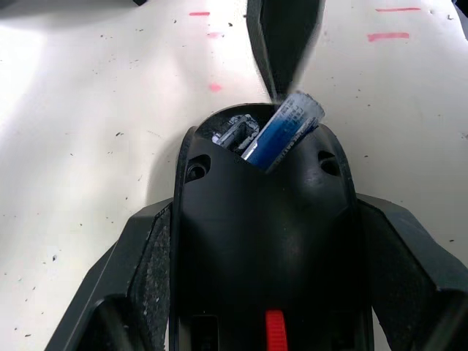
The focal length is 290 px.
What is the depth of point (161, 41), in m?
0.160
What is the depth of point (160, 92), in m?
0.143
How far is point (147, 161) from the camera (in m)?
0.125
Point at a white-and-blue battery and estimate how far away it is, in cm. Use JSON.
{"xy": [297, 116], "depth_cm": 9.2}
